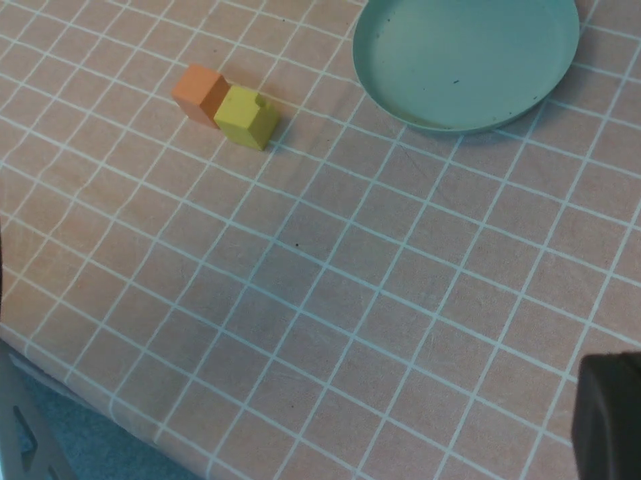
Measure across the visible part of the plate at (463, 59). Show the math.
Physical size: about 17.5 cm
Opposite edges: (355, 66), (568, 66)
Apparent size = 568 - 355 = 213 px
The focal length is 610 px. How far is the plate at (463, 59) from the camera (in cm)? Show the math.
Depth = focal length * physical size / apparent size = 610 * 17.5 / 213 = 50.1 cm
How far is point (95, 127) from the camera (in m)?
0.570
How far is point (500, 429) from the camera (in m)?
0.403
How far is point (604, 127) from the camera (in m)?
0.470
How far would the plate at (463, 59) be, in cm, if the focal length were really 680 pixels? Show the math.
Depth = focal length * physical size / apparent size = 680 * 17.5 / 213 = 55.9 cm
